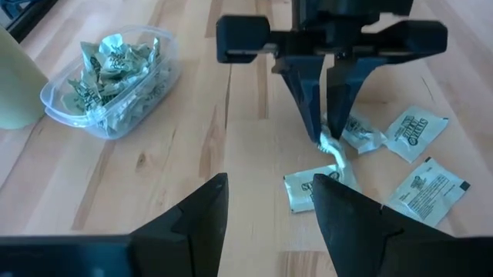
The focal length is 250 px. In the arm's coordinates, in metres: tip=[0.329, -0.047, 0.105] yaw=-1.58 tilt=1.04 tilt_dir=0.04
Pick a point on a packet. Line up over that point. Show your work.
Packet: at (425, 196)
Spot straight below the gripper: (273, 249)
Error right in the image: about 0.121 m
Error up in the image: about 0.034 m
Image right, in the arm's axes = (cos(yaw), sin(yaw)) = (cos(-1.58), sin(-1.58)) = (-0.009, -1.000)
Image up, in the arm's axes = (-sin(yaw), cos(yaw)) = (1.000, -0.009)
Move = error right * image right + error up * image up = 0.121 * (-0.009, -1.000) + 0.034 * (1.000, -0.009) = (0.033, -0.121) m
Goal = tip + move = (0.329, -0.047) + (0.033, -0.121) = (0.362, -0.168) m
Distance to move = sqrt(0.033^2 + (-0.121)^2) = 0.125 m
Lined up already (within 0.02 m)? 0.125 >= 0.02, so no
